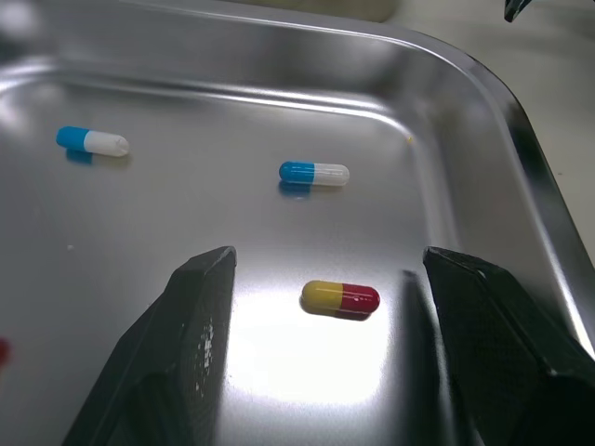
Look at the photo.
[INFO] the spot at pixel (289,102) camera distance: 148 millimetres.
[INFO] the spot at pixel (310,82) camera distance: 147 millimetres.
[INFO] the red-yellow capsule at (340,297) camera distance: 96 millimetres.
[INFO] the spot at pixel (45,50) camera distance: 141 millimetres.
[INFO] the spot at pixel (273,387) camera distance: 89 millimetres.
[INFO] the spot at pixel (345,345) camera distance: 97 millimetres.
